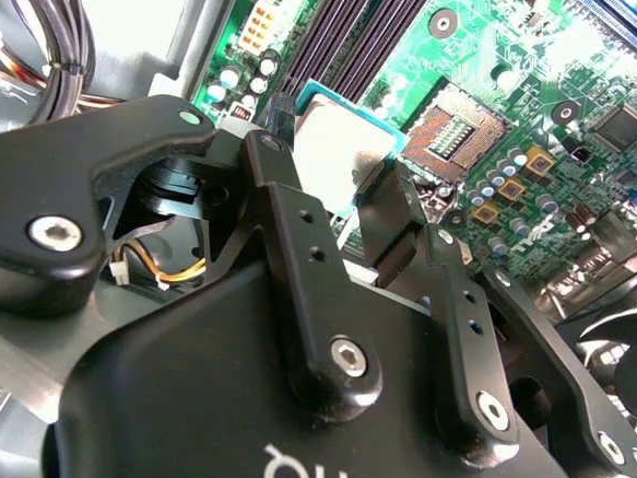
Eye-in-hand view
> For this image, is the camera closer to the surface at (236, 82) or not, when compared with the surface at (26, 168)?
no
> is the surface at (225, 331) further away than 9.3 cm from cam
no
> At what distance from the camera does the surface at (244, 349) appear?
roughly 6.8 cm
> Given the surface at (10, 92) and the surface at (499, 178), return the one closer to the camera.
the surface at (10, 92)
